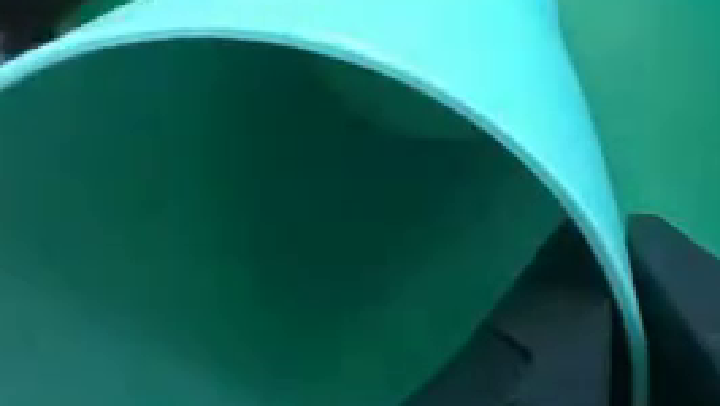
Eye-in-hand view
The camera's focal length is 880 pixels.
| the spot at column 299, row 133 camera range | 0.177 m. |
| the spot at column 718, row 66 camera range | 0.350 m. |
| the spot at column 152, row 123 camera range | 0.140 m. |
| the spot at column 115, row 196 camera range | 0.135 m. |
| the spot at column 120, row 342 camera range | 0.132 m. |
| the spot at column 236, row 372 camera range | 0.142 m. |
